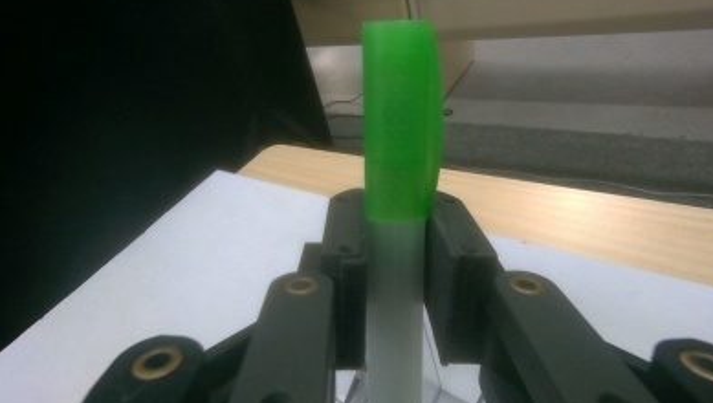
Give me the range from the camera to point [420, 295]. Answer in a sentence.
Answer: Point [420, 295] sits 9 centimeters from the camera.
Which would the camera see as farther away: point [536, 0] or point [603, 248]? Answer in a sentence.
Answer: Between point [603, 248] and point [536, 0], the one that lies farther from the camera is point [536, 0].
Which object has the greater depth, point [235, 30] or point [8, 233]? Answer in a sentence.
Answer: Comparing point [8, 233] and point [235, 30], the more distant object is point [235, 30].
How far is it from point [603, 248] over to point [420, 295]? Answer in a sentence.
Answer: A straight line from point [603, 248] to point [420, 295] would be 30 centimeters long.
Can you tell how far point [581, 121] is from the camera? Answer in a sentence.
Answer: Looking through the camera, point [581, 121] is about 156 centimeters away.
